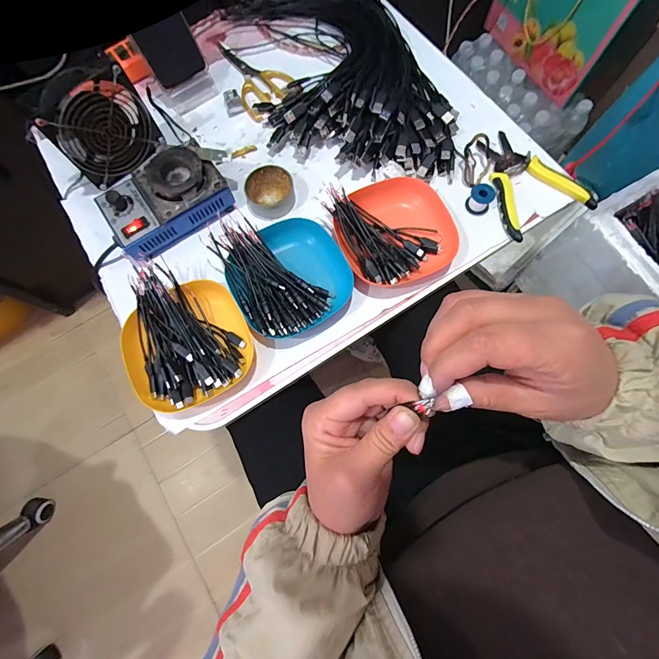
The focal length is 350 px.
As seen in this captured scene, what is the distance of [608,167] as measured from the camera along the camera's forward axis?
2.378 ft

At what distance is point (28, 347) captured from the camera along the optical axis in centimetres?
96.6

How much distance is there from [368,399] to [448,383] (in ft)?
0.161

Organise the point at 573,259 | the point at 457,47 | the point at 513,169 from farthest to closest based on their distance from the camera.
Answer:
the point at 457,47, the point at 573,259, the point at 513,169

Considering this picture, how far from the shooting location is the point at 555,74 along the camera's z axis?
31.53 inches

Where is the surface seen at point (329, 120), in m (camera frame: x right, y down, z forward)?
(0.000, -0.284, 0.471)

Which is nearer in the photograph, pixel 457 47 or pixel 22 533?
pixel 22 533

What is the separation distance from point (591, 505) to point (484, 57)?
1.094m

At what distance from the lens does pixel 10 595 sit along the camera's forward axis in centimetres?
77.6

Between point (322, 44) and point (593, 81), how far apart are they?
0.727 metres

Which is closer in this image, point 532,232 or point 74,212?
point 74,212

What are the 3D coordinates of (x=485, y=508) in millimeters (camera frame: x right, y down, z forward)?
(114, 131, 254)

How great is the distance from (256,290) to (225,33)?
47.1 cm

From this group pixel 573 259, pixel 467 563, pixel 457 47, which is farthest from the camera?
pixel 457 47

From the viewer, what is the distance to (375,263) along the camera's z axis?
420mm

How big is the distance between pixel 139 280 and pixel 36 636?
0.936 metres

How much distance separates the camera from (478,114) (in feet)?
1.636

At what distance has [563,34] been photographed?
0.753 m

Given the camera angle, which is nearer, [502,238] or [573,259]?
[502,238]

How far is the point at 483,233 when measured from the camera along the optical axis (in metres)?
0.452

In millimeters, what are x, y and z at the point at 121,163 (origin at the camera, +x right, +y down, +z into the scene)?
(-289, -231, 483)

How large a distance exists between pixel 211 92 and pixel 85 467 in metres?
0.902

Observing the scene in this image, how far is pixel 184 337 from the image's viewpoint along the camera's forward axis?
40.0 centimetres
